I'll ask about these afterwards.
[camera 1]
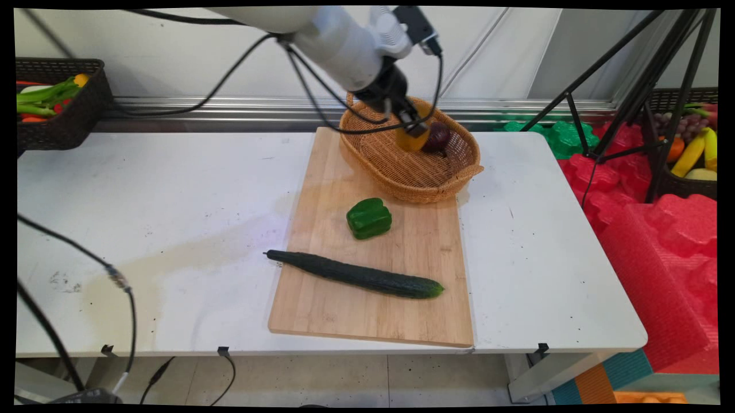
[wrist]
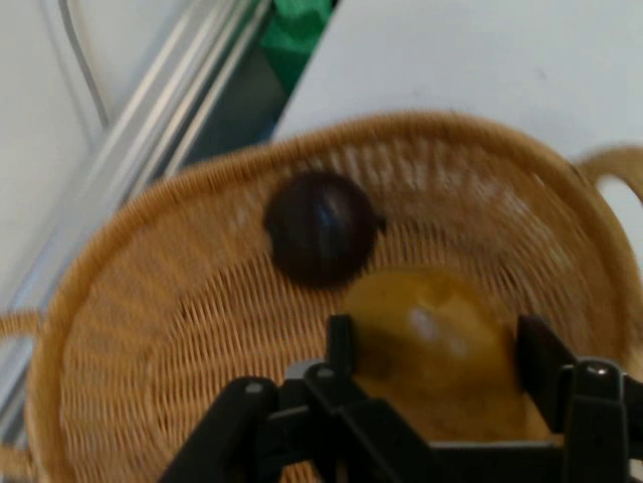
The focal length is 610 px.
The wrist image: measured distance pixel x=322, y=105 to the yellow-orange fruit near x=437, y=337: 38.7 cm
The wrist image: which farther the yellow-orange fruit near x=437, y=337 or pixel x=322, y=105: Pixel x=322, y=105
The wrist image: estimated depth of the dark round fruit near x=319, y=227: 36.4 cm
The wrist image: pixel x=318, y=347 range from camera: 40.5 cm
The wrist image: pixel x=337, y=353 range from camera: 16.4 cm
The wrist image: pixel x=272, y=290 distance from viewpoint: 43.2 cm
